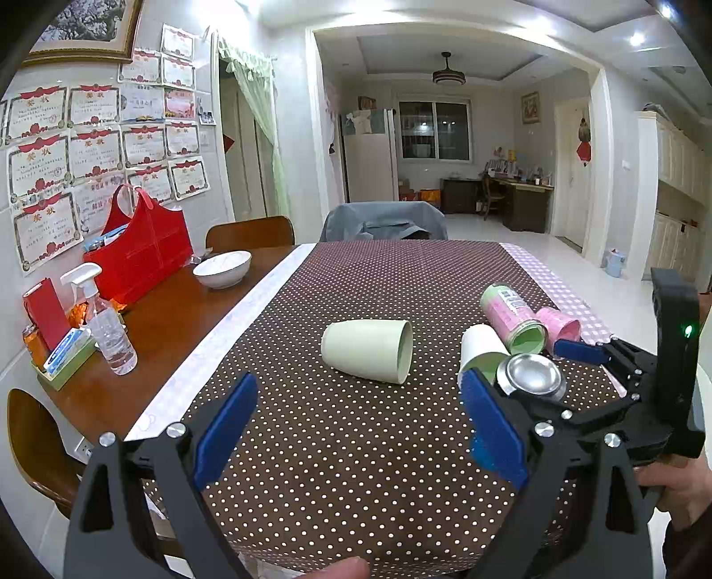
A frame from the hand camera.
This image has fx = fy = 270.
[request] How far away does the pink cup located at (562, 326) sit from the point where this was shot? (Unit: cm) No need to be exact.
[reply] About 30 centimetres.
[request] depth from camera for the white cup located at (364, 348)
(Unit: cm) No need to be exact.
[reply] About 31 centimetres.
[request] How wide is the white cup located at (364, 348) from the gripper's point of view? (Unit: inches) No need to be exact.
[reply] About 3 inches.
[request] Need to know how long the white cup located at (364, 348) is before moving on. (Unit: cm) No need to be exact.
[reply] About 12 centimetres.
